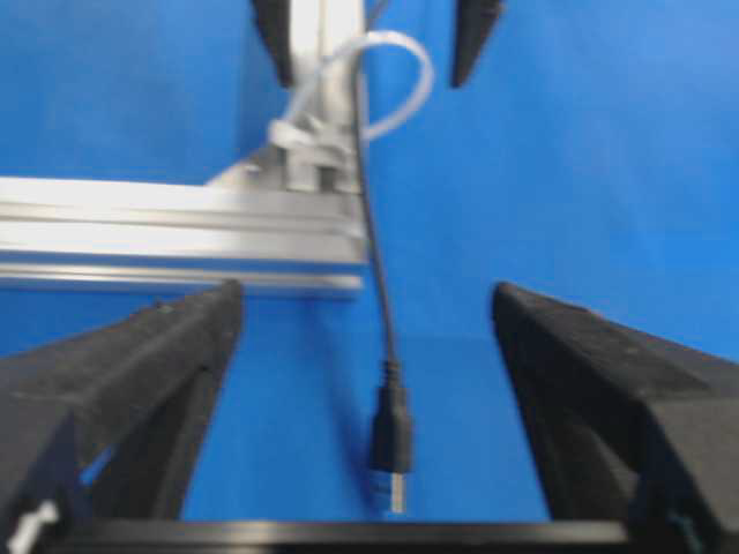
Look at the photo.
> Say the depth of the point at (375, 85). Report lengths in centimetres. No need to be exact.
~34cm.
> How much distance separates the camera from the point at (281, 230), in centimetres? No need to be exact.
~26cm.
> What distance separates the point at (230, 134) from the point at (599, 226), in centimetres? No need to be exact.
~16cm.
> Find the real distance, not the image one, between the point at (375, 85) and the point at (281, 230). Report lengths in centimetres. No need to be exact.
~11cm.
> need distance the point at (297, 49) to the point at (703, 194)
Report lengths in centimetres. No need to be exact.
~19cm.
> the depth at the point at (599, 226), in centimetres? No need to be exact.
~32cm.
> please estimate depth for the point at (230, 134)
Report lengths in centimetres. No need to be exact.
~32cm.
> If I'm looking through this camera, how far away is the point at (393, 260), in centimetres? No need to be exact.
~30cm.
